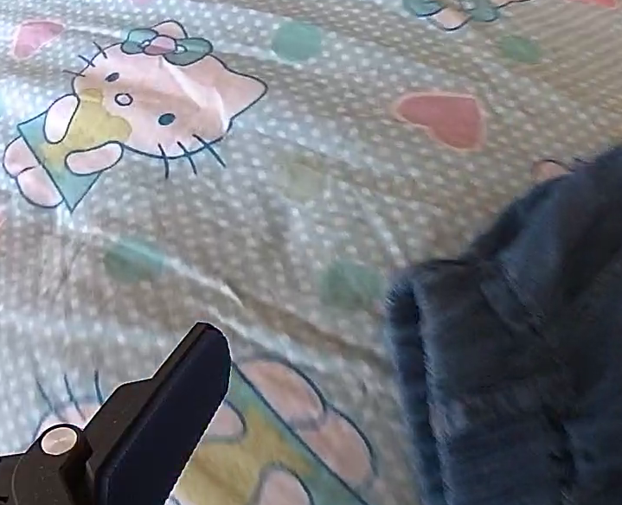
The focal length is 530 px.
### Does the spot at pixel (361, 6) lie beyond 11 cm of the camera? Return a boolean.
True

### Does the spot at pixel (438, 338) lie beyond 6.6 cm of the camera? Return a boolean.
True

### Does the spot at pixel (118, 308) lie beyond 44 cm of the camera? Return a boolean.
False

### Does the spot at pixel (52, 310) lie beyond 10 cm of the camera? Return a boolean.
True

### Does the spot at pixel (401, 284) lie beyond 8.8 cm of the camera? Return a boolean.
True

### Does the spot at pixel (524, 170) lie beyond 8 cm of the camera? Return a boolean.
True

